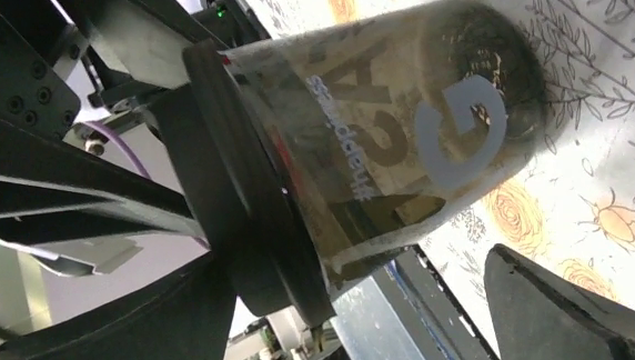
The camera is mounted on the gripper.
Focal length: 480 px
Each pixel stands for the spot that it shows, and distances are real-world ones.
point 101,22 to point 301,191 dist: 11 cm
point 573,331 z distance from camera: 8 cm
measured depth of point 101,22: 17 cm
